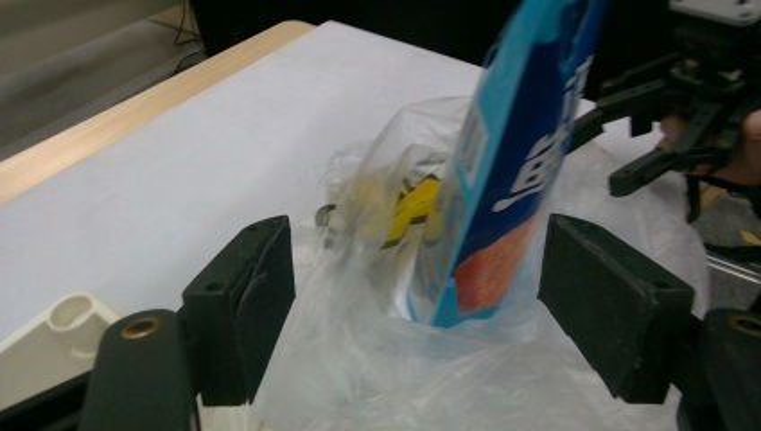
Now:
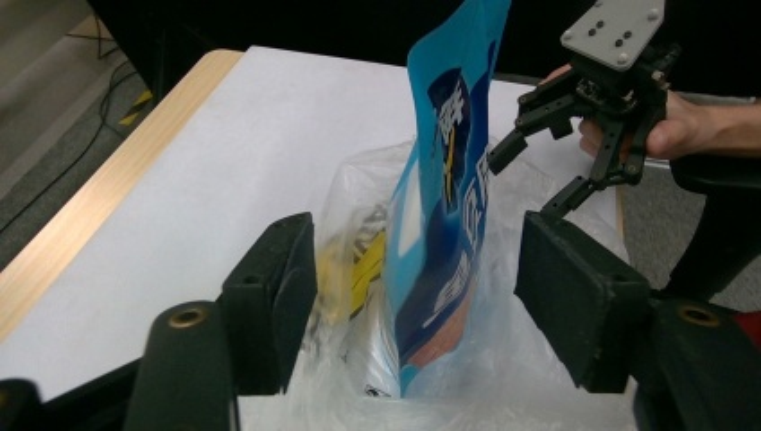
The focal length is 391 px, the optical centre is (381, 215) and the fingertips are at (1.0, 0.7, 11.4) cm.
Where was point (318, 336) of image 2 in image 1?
[348, 247]
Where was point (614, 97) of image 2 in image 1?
[716, 77]
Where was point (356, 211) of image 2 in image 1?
[411, 148]
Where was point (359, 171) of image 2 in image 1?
[421, 118]
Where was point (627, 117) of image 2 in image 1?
[726, 99]
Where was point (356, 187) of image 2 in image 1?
[414, 131]
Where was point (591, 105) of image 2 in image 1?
[685, 87]
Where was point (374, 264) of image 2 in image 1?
[419, 203]
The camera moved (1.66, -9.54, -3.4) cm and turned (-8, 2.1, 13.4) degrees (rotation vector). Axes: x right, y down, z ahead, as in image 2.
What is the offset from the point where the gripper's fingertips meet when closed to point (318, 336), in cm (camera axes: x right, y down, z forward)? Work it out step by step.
Match in image 1: (348, 247)
Lens distortion: small
Corrected for the turn = (348, 247) rotated by (8, -2.1, -13.4) degrees = (336, 201)
Disparity in y = 201 − 336 = -135 px
Pixels from centre = 201 − 215 = -14 px
Depth = (focal length × move down − pixels from centre × move ahead) / disparity = (391 × (-9.54) − (-14) × (-3.4)) / (-135) = (-3730.14 − 47.6) / (-135) = -3777.74 / (-135) = 28.0 cm
Right of the camera = (x − centre x) × depth / focal length = (318 − 381) × 28.0 / 391 = -4.5 cm
Down from the camera = (y − centre y) × depth / focal length = (336 − 215) × 28.0 / 391 = 8.7 cm
From the fingertips = (right, down, depth) − fingertips = (-4.5, 8.7, 28.0) − (1.0, 0.7, 11.4) = (-5.5, 8.0, 16.6) cm
Would the fingertips close on that exact spot? no
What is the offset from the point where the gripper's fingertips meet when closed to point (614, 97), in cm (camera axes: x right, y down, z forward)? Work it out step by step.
Match in image 1: (716, 77)
Lens distortion: small
Corrected for the turn = (716, 77) rotated by (8, -2.1, -13.4) degrees = (667, -60)
Disparity in y = -60 − 97 = -157 px
Pixels from centre = -60 − 215 = -275 px
Depth = (focal length × move down − pixels from centre × move ahead) / disparity = (391 × (-9.54) − (-275) × (-3.4)) / (-157) = (-3730.14 − 935) / (-157) = -4665.14 / (-157) = 29.7 cm
Right of the camera ≈ 17.9 cm
Down from the camera ≈ -9.0 cm
From the fingertips = (right, down, depth) − fingertips = (17.9, -9.0, 29.7) − (1.0, 0.7, 11.4) = (16.9, -9.7, 18.3) cm
Would the fingertips close on that exact spot? no
